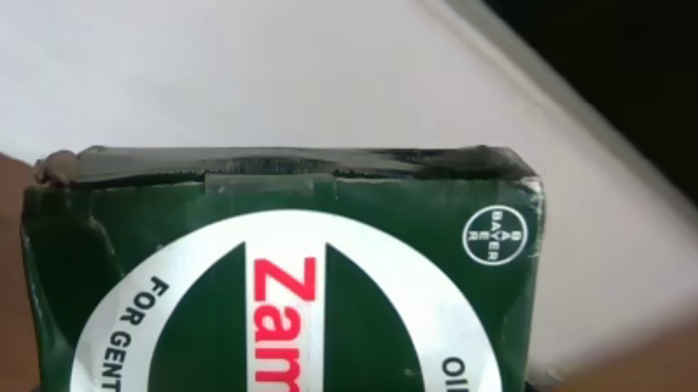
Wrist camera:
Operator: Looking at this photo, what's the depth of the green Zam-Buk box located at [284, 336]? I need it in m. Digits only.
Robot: 0.070
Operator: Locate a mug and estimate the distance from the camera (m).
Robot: Not in the image.
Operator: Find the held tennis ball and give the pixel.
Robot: Not in the image.
